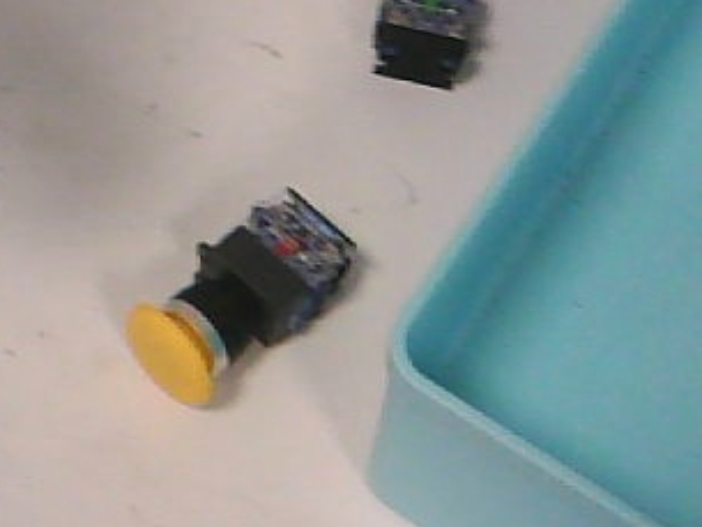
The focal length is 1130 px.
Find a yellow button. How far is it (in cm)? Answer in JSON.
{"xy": [171, 348], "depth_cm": 37.0}
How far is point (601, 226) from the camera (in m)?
0.433
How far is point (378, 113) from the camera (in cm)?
45.2
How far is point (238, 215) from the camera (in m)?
0.424
